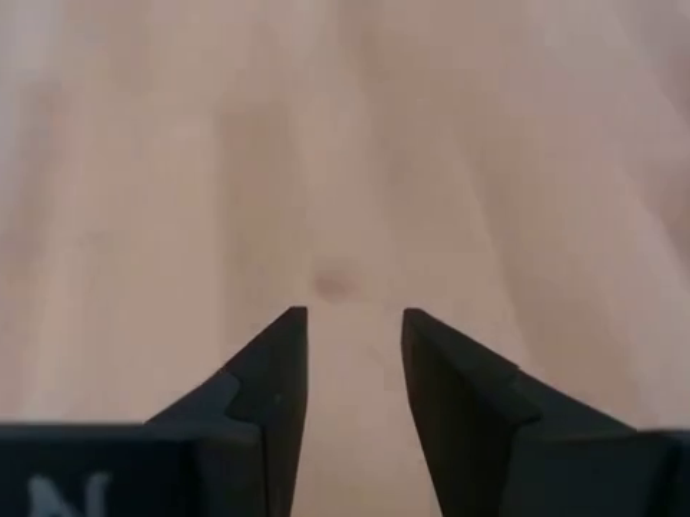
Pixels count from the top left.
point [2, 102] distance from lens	27.7 cm.
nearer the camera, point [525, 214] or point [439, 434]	Point [439, 434].
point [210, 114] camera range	28.3 cm.
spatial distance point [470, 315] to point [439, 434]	15.5 cm.
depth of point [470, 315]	23.3 cm.
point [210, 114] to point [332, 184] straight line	9.2 cm.
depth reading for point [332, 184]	26.4 cm.
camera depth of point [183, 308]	22.4 cm.
